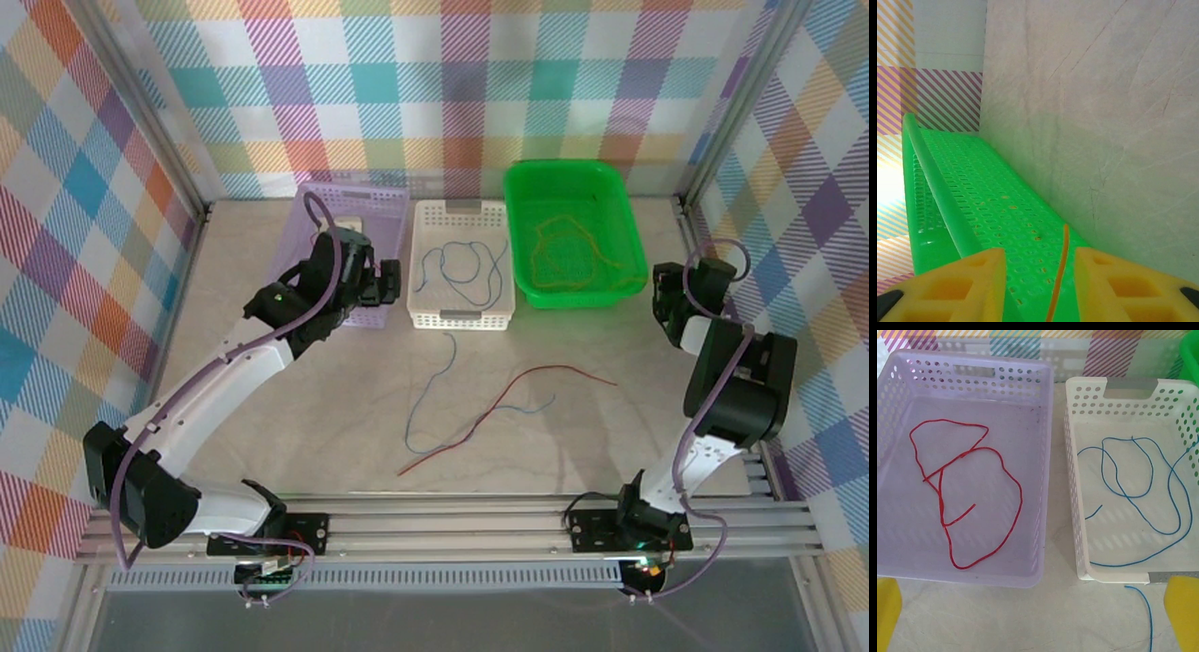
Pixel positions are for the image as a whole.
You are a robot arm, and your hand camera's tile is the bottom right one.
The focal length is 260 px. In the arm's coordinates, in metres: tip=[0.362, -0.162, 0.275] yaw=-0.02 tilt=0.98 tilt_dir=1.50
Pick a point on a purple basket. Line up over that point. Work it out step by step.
Purple basket: at (1046, 457)
Going straight down, the gripper lands at: (1016, 627)
Gap right in the image ≈ 0.031 m
Gap up in the image ≈ 0.185 m
Image right, in the arm's axes = (cos(yaw), sin(yaw)) = (cos(-0.02), sin(-0.02)) = (1.000, -0.020)
Image up, in the arm's axes = (-sin(yaw), cos(yaw)) = (0.020, 1.000)
Move = gap right × image right + gap up × image up = 0.031 × (1.000, -0.020) + 0.185 × (0.020, 1.000) = (0.035, 0.184) m
Target = tip + move = (0.362, -0.162) + (0.035, 0.184) = (0.397, 0.022) m
Distance to move = √(0.035² + 0.184²) = 0.187 m
Already lined up (within 0.02 m)? 0.187 ≥ 0.02, so no
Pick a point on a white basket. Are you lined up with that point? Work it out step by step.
White basket: at (1074, 471)
Going straight down, the gripper lands at: (1016, 627)
Gap right in the image ≈ 0.066 m
Gap up in the image ≈ 0.166 m
Image right, in the arm's axes = (cos(yaw), sin(yaw)) = (cos(-0.02), sin(-0.02)) = (1.000, -0.020)
Image up, in the arm's axes = (-sin(yaw), cos(yaw)) = (0.020, 1.000)
Move = gap right × image right + gap up × image up = 0.066 × (1.000, -0.020) + 0.166 × (0.020, 1.000) = (0.069, 0.165) m
Target = tip + move = (0.362, -0.162) + (0.069, 0.165) = (0.431, 0.003) m
Distance to move = √(0.069² + 0.165²) = 0.179 m
Lined up (within 0.02 m)? 0.179 ≥ 0.02, so no
